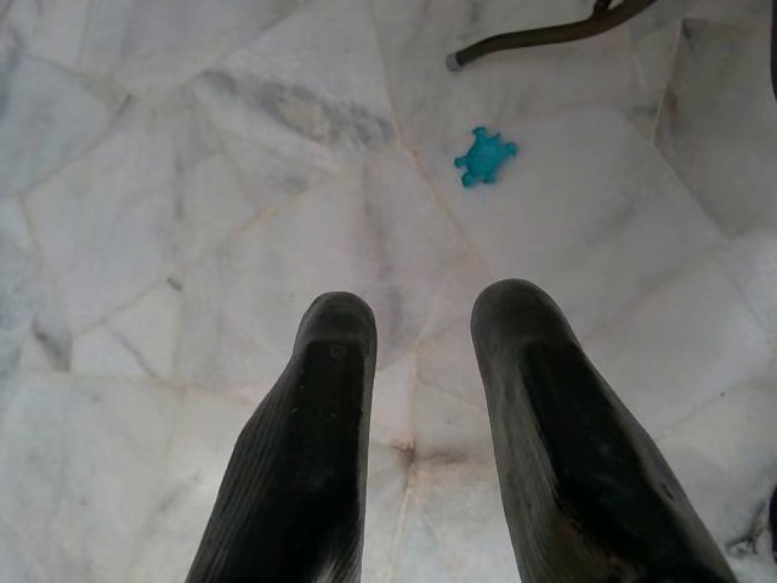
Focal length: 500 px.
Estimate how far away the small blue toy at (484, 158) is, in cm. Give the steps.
Physical size ≈ 9.6 cm
Endpoints: (466, 188), (499, 134)
Size in the image = √((499 − 466)² + (188 − 134)²) = 63 px
Distance = focal length × physical size ÷ size in the image = 500 × 9.6 ÷ 63 = 76.2 cm
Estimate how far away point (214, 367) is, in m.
0.800
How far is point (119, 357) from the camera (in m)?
0.845
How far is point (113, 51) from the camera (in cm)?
96.3
